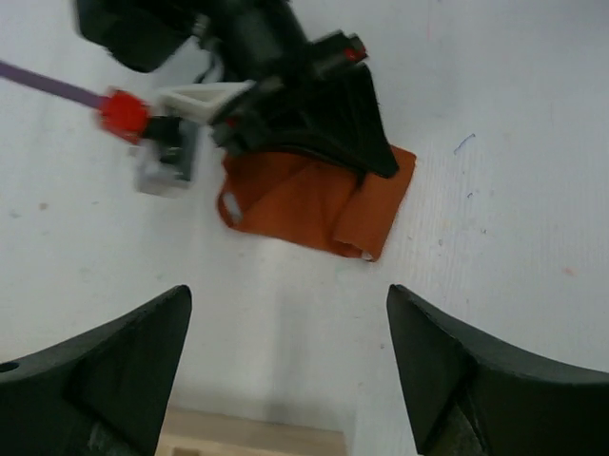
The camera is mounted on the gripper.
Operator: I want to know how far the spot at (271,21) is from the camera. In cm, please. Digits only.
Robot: 20.8
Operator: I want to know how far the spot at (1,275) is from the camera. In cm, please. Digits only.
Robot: 31.3
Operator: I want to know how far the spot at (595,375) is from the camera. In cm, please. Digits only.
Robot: 6.7
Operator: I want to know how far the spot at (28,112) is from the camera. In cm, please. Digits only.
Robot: 33.4
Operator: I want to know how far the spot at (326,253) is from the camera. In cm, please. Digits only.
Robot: 30.0
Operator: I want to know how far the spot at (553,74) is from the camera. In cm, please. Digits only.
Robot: 31.0
